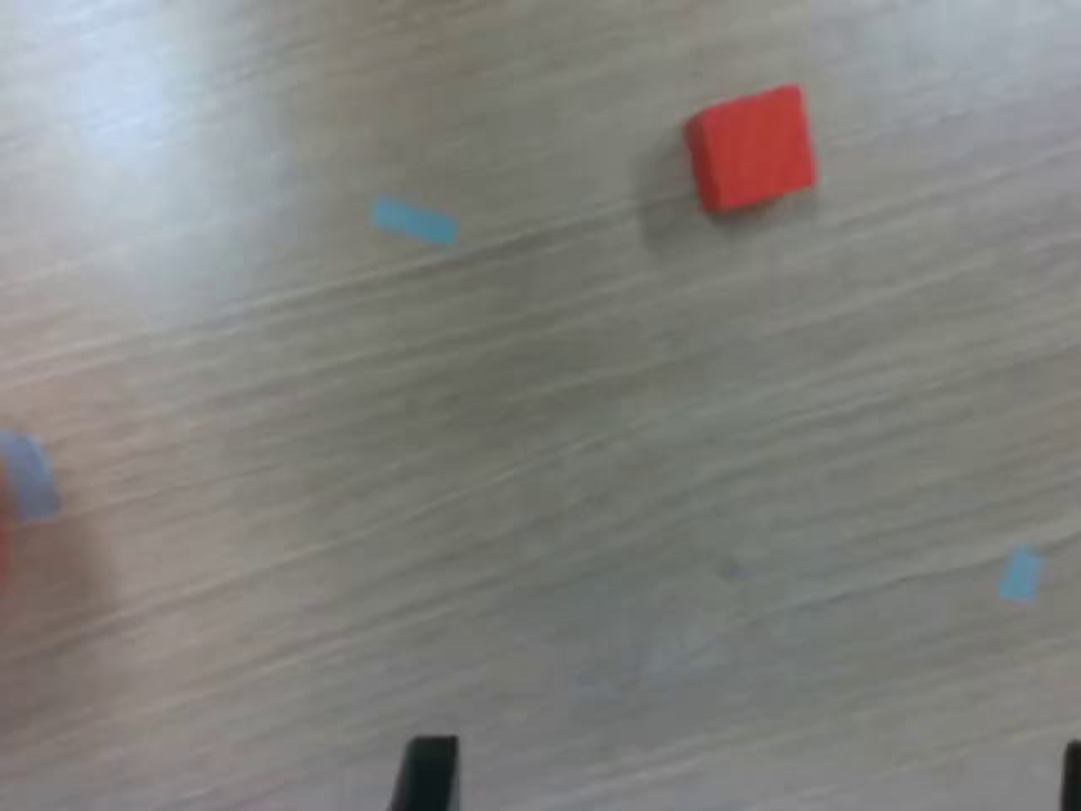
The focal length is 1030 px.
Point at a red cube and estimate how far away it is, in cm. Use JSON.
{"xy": [752, 156], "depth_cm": 26.2}
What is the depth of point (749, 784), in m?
0.32
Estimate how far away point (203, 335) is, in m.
0.29
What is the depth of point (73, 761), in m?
0.30
